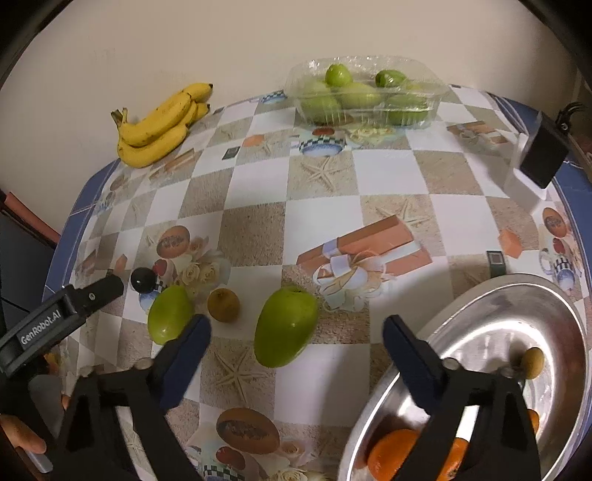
**For this image, is the camera closer to the point at (400,285) or not, when compared with the point at (120,306)? Yes or no?**
yes

**What distance separates the point at (322,377) from the camera in mm? No need to be exact.**
138 mm

**Figure out whether the point at (283,173) or the point at (249,365) is nearer the camera.**
the point at (249,365)

**How far away from the viewer does the point at (389,394) sit in mm? No need to be exact.**
99 mm

**How far off is the point at (225,98) from whoever took this picture in mm? No need to be exact.**
327 mm

**Say how far the point at (322,377) is from the point at (400,285). (in mm) No need to be exact.**
85 mm

